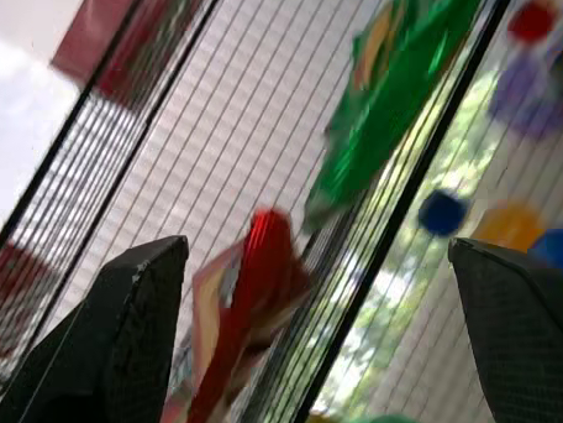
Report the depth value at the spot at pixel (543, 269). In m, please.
0.079 metres

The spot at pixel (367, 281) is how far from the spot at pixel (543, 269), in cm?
10.4 centimetres

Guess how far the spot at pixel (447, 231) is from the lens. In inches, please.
12.0 inches

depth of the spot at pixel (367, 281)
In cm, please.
18.1 centimetres

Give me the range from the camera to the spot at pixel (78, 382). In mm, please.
60 millimetres

